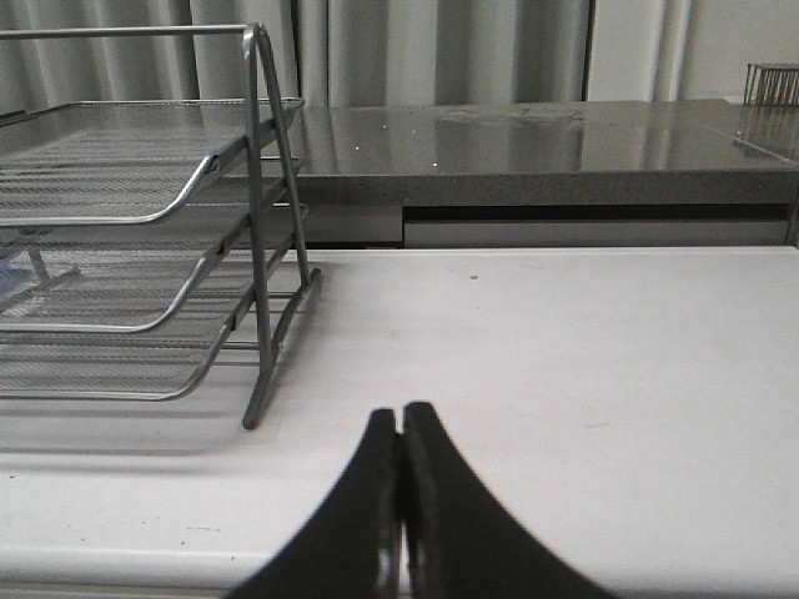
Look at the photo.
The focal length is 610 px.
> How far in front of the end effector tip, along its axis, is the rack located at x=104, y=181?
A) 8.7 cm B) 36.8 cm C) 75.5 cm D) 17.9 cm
B
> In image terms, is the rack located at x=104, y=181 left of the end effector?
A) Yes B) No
A
